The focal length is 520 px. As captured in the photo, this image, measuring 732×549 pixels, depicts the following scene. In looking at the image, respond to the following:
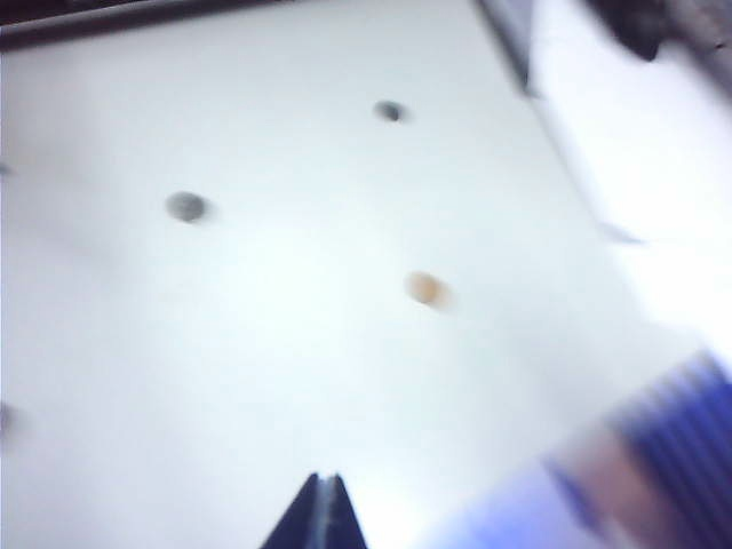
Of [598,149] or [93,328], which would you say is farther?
[598,149]

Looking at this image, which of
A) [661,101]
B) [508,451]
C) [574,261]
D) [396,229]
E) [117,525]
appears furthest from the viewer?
[661,101]

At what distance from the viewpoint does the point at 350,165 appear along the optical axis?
0.330 meters

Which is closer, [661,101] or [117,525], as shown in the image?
[117,525]

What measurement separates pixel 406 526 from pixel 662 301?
24.0 cm

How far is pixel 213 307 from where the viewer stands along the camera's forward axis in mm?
257

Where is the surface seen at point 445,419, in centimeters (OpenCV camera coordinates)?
(3.6, 7.4, 26.7)

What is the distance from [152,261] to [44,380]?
71 mm

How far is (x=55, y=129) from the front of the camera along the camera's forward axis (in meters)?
0.275

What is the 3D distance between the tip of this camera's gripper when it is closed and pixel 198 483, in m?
0.148

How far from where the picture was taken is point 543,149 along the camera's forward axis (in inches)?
15.73

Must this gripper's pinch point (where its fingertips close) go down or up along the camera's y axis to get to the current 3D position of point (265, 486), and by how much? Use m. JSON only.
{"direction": "down", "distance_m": 0.053}

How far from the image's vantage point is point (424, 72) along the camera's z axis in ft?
1.305

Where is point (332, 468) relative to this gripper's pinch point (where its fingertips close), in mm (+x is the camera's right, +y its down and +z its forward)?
(-11, 50, 143)

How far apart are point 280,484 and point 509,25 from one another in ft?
1.399

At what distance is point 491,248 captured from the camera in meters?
0.333

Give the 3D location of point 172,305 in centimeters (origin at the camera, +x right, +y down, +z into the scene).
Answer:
(-9.8, 1.5, 25.1)

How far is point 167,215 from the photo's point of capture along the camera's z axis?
27.3 cm

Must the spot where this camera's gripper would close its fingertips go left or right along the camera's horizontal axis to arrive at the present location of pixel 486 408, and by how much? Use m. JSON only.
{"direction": "right", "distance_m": 0.068}

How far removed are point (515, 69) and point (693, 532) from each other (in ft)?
1.161

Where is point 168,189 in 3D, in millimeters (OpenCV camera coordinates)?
(-111, -47, 280)

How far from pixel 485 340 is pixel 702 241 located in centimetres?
22.8

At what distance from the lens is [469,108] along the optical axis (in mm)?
395

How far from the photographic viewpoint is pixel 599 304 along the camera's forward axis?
1.113ft

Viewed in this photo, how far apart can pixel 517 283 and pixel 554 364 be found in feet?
0.178

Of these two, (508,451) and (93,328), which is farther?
(508,451)

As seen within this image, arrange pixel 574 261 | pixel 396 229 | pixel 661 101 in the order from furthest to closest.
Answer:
pixel 661 101 > pixel 574 261 > pixel 396 229
